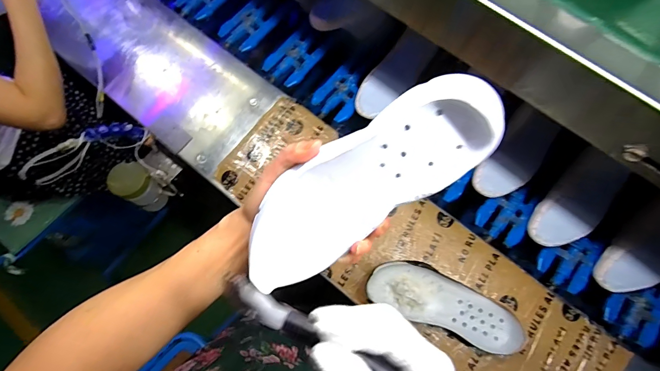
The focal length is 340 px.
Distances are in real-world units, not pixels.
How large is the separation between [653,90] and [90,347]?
557mm

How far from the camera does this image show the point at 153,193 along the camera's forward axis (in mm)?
711

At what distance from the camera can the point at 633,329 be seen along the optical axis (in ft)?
1.956

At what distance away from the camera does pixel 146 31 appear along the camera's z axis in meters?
0.771

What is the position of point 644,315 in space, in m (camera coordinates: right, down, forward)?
(0.548, 0.227, 0.601)

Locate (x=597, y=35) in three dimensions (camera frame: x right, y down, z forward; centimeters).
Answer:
(28.0, -15.7, 36.0)

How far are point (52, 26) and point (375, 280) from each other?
2.983ft

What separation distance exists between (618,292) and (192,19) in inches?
40.71

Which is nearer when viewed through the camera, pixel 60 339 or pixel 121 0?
pixel 60 339

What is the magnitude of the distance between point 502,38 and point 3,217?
48.17 inches

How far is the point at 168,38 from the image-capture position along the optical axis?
2.466 feet

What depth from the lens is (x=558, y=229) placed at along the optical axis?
624 mm

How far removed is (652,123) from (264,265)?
60.9 cm

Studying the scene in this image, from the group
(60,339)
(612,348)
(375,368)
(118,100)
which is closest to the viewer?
(375,368)

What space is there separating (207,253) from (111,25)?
0.715m

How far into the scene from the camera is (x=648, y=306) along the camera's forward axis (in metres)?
0.601

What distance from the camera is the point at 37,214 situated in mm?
867

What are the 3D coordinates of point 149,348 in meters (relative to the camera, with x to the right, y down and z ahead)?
(-0.157, 0.142, 0.300)

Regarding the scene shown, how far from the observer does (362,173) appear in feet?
0.945

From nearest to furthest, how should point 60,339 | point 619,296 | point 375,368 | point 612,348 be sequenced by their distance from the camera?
point 375,368 < point 60,339 < point 612,348 < point 619,296

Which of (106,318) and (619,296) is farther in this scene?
(619,296)

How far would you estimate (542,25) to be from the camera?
0.363 meters

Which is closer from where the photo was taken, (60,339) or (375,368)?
(375,368)
